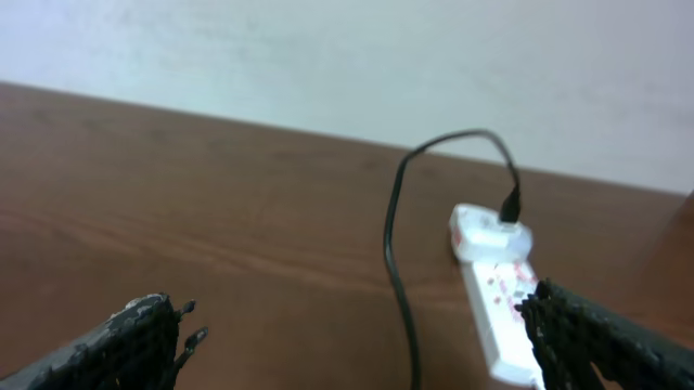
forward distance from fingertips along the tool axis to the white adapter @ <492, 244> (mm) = 209
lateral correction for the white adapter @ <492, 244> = right
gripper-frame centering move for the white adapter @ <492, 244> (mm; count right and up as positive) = [138, -109]
